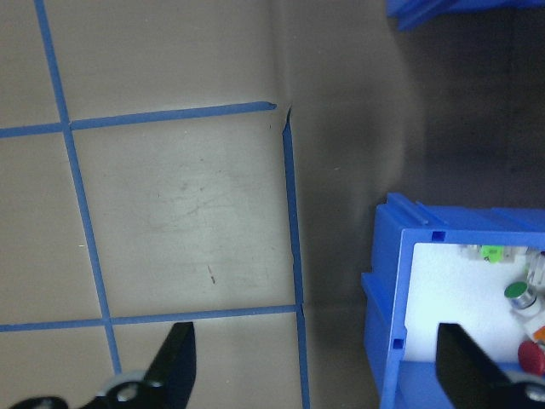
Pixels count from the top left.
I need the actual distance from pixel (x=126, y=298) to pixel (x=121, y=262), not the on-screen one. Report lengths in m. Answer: They're about 0.047 m apart.
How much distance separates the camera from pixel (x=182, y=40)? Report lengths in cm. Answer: It's roughly 40.8 cm from the lens.
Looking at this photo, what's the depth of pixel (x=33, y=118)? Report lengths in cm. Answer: Pixel (x=33, y=118) sits about 43.1 cm away.
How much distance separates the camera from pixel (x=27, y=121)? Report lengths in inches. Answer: That's 17.0 in.
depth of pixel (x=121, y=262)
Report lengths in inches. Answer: Roughly 18.5 in from the viewpoint.
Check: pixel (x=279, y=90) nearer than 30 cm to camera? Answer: no
